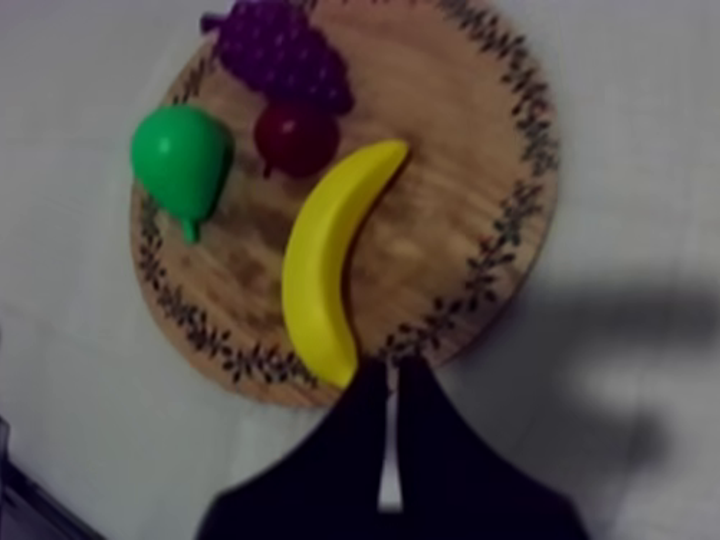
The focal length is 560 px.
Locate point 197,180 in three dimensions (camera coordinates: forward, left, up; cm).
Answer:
(35.0, 10.6, 5.8)

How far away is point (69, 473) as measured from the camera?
390 mm

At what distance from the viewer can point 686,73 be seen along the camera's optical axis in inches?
10.95

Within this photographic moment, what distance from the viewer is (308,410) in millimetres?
322

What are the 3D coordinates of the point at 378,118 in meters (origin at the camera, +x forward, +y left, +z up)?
(0.341, -0.011, 0.095)

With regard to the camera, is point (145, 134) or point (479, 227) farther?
point (145, 134)

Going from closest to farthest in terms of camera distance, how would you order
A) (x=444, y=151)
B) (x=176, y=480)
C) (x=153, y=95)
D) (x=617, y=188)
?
1. (x=617, y=188)
2. (x=444, y=151)
3. (x=176, y=480)
4. (x=153, y=95)

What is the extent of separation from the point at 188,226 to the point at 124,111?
0.162m

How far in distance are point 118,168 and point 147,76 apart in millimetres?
86

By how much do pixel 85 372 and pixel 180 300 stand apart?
120mm

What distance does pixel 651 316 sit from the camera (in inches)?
10.35

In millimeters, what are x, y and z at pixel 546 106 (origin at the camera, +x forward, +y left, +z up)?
(292, -103, 92)

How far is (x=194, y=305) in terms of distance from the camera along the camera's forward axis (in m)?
0.358

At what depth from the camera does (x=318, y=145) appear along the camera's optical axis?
1.086 ft

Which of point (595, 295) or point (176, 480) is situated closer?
point (595, 295)

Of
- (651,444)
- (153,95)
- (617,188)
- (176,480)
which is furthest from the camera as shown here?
(153,95)

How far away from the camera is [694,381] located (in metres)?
0.248

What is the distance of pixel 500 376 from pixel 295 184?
0.573ft

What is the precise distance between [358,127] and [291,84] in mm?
51

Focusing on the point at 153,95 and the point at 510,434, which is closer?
the point at 510,434

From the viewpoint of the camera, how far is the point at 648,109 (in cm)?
28.3

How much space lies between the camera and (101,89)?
0.466 meters

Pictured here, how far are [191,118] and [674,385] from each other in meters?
0.328
